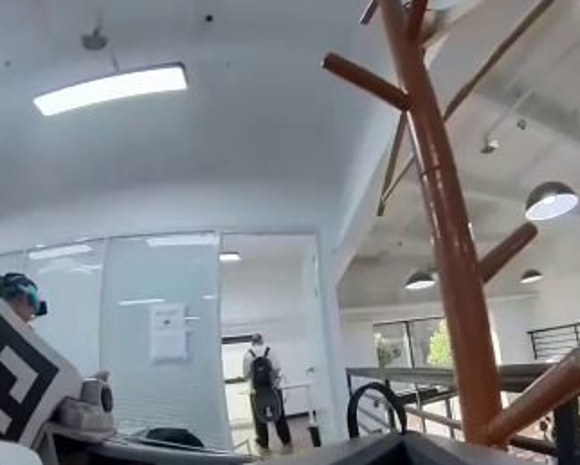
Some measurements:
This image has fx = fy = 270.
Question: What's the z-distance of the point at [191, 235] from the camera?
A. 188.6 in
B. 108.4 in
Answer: B. 108.4 in

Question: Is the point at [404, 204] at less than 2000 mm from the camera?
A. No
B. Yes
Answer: A. No

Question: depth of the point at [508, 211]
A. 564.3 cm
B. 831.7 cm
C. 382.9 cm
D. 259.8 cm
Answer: C. 382.9 cm

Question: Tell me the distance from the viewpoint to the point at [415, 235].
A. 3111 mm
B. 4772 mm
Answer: B. 4772 mm

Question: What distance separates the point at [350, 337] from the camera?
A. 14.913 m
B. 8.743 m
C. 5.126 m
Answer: C. 5.126 m

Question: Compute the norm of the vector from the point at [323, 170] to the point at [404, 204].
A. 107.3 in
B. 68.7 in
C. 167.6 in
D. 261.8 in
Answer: B. 68.7 in

